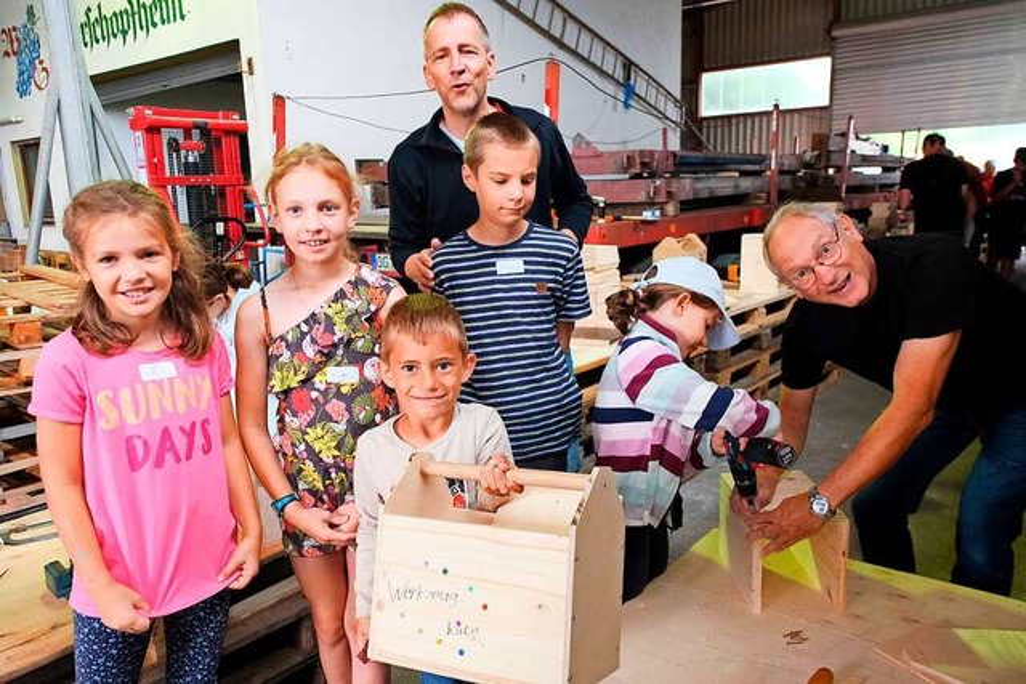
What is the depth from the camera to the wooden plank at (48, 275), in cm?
450.4
